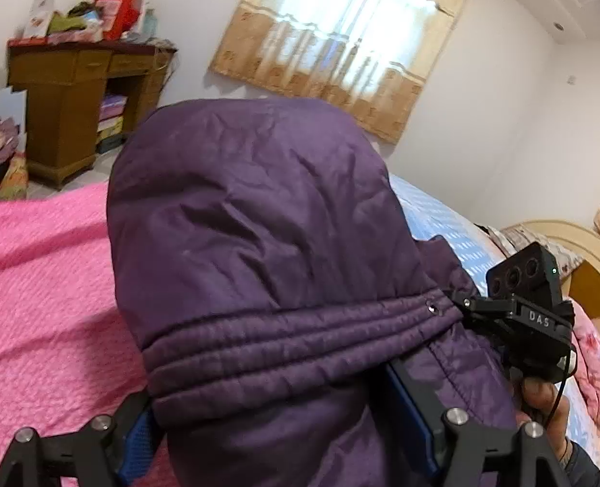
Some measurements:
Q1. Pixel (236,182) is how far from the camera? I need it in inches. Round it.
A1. 4 in

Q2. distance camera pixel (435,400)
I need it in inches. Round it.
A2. 3 in

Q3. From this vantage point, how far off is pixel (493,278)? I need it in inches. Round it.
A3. 10 in

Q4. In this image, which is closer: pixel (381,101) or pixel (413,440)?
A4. pixel (413,440)

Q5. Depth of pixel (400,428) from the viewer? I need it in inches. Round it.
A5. 3 in

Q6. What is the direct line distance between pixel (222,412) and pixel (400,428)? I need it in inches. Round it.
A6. 2 in

